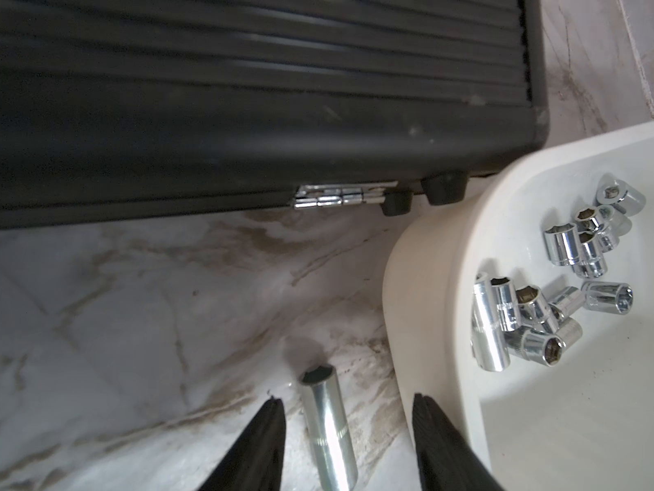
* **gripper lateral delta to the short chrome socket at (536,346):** right 9.9 cm
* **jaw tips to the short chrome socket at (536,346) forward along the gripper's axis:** 4.8 cm
